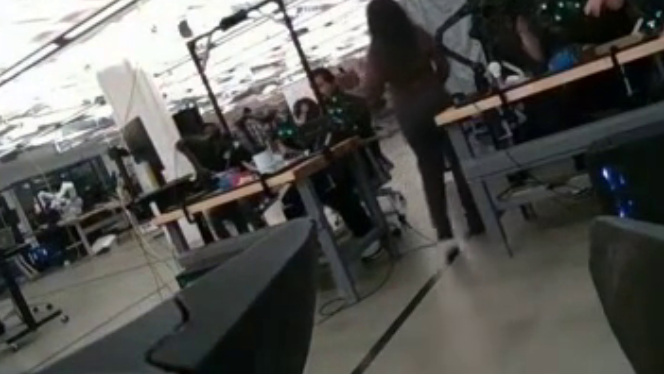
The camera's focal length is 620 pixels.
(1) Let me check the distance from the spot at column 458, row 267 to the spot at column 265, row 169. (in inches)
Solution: I'd say 48.6 in.
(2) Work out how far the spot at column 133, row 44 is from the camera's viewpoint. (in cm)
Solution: Maybe 519.0 cm.
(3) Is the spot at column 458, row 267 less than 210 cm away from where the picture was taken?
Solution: no
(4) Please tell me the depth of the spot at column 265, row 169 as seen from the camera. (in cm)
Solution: Around 362.8 cm.
